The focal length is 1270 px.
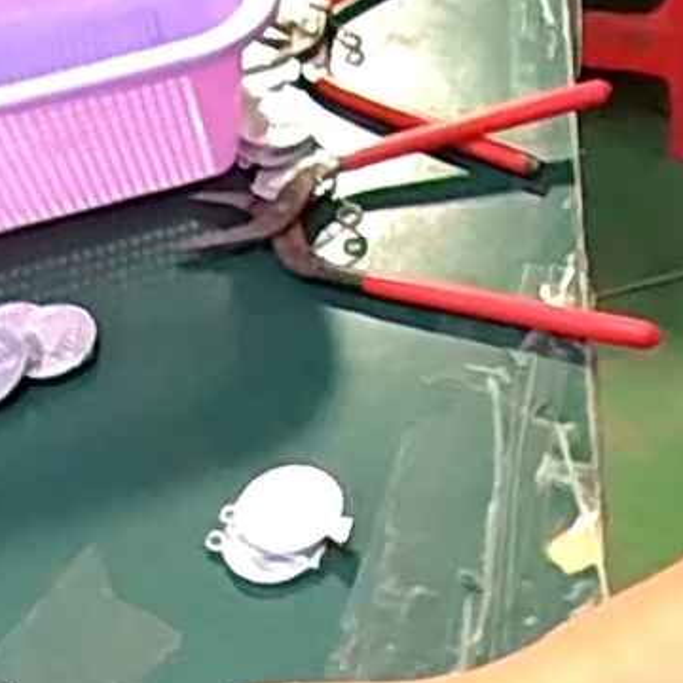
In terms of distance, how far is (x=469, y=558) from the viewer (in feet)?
1.133

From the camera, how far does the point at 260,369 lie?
40.4cm

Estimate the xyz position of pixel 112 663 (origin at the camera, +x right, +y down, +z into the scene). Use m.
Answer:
(-0.060, 0.085, 0.340)

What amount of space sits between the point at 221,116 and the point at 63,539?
0.155 m

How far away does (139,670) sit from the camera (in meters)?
0.338

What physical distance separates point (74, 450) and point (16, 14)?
0.246 meters

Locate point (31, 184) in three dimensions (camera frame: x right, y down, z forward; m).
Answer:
(-0.106, -0.053, 0.447)

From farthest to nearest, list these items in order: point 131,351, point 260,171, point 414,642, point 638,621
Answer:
1. point 260,171
2. point 131,351
3. point 414,642
4. point 638,621

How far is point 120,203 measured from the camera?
462 mm

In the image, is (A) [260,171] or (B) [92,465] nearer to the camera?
(B) [92,465]

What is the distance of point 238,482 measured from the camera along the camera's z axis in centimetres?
37.3

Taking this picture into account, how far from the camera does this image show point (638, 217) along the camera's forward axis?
1.583 m

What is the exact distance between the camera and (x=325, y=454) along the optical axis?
1.239ft

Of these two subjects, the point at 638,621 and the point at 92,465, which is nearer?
the point at 638,621

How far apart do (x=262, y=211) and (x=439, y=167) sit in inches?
2.60

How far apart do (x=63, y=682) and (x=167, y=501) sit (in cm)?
6.1

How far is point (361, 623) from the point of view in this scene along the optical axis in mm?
337

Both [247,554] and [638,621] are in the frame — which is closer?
[638,621]

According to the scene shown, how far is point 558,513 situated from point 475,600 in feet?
0.123

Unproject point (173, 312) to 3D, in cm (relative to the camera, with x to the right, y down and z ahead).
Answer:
(-5.5, -1.0, 42.6)

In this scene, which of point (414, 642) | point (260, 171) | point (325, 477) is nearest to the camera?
point (414, 642)

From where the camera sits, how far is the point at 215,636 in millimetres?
342

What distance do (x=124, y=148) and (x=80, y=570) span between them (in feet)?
0.497
